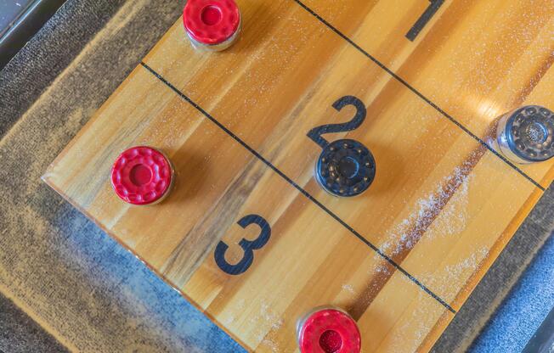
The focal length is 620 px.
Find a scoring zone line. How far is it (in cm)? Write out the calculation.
Location: (296, 187)
Edges: (143, 62), (454, 311)
Span in pixels = √((454 − 143)² + (311 − 62)²) = 398 px
Real span ≈ 40.2 cm
Depth = focal length × real span / span in pixels = 620 × 40.2 / 398 = 62.6 cm
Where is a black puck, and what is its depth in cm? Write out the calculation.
Location: (345, 168)
Edges: (315, 171), (374, 165)
Span in pixels = √((374 − 315)² + (171 − 165)²) = 59 px
Real span ≈ 5.8 cm
Depth = focal length × real span / span in pixels = 620 × 5.8 / 59 = 60.9 cm
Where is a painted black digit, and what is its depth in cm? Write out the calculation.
Location: (244, 245)
Edges: (223, 271), (265, 220)
Span in pixels = √((265 − 223)² + (271 − 220)²) = 66 px
Real span ≈ 6.6 cm
Depth = focal length × real span / span in pixels = 620 × 6.6 / 66 = 62.0 cm
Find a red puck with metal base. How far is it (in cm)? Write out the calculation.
Location: (142, 176)
Edges: (111, 176), (172, 175)
Span in pixels = √((172 − 111)² + (176 − 175)²) = 61 px
Real span ≈ 5.8 cm
Depth = focal length × real span / span in pixels = 620 × 5.8 / 61 = 59.0 cm
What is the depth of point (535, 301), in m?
0.813
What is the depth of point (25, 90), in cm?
79.6
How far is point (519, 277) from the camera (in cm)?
81.2
